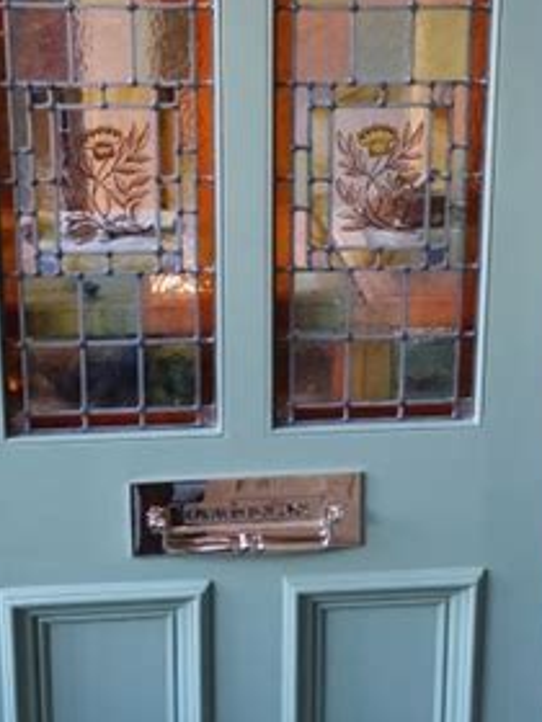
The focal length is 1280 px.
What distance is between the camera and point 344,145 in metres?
1.44

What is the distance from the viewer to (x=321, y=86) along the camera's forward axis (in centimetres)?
141

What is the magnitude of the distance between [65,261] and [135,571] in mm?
381

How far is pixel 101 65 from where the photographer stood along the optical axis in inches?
54.6

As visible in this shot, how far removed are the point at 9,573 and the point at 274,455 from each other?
1.13 ft

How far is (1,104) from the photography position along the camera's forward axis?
1.39 meters

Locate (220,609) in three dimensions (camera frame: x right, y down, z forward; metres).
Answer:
(-0.06, 0.30, 1.58)

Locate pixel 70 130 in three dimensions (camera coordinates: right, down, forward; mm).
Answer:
(-221, -255, 1409)

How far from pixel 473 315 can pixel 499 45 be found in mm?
317

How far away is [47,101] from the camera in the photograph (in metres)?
1.40

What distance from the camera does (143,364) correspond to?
149cm

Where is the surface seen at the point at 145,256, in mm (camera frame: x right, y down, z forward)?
(-143, -120, 1466)

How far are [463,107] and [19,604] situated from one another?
2.56 ft

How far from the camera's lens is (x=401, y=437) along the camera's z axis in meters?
1.53

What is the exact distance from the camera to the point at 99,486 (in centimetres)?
151

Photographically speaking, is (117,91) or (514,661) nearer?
(117,91)

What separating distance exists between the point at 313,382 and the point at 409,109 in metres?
0.34

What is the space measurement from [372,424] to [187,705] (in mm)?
427

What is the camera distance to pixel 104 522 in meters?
1.52
